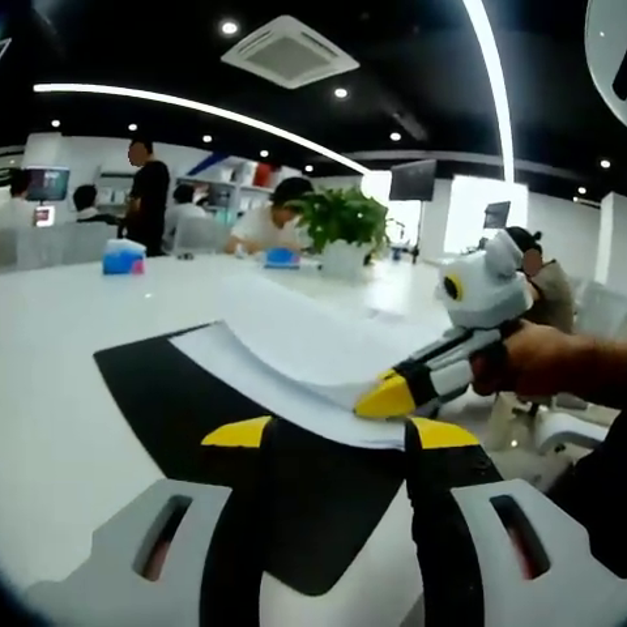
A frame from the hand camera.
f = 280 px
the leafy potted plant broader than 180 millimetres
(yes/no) Yes.
